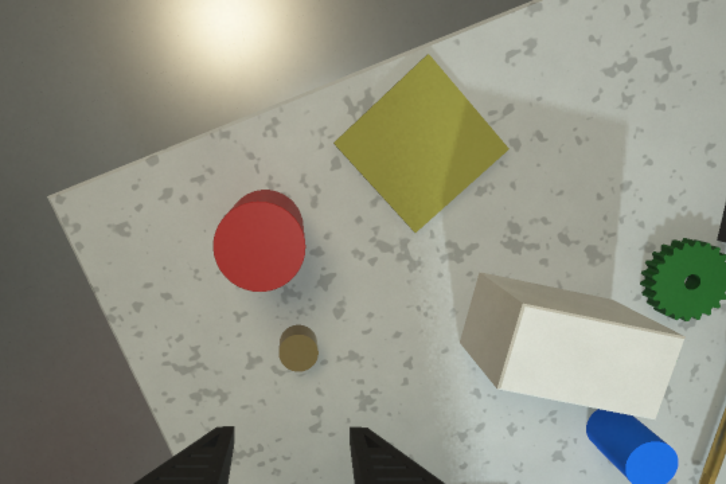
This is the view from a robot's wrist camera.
Which is closest to the gripper fingers — the cylinder at (261, 241) or the tile at (421, 144)? -> The cylinder.
Which is closest to the gripper fingers — the cylinder at (632, 448) or the cap? -> The cap.
Which is closest to the gripper fingers — the gear or the block at (569, 346)? -> The block.
Which is closest to the gripper fingers — the point at (319, 429) or the point at (582, 38)? -> The point at (319, 429).
How far ahead of the fingertips is the point at (655, 81), measured along the gripper's pointing direction? (in centimeters) -> 16.5 cm.
Does the point at (655, 81) lie left or right of the jaws? -> Right.
To point directly at the point at (655, 81), which way does the arm need to shift in the wrist camera view, upward or downward? -> Up.
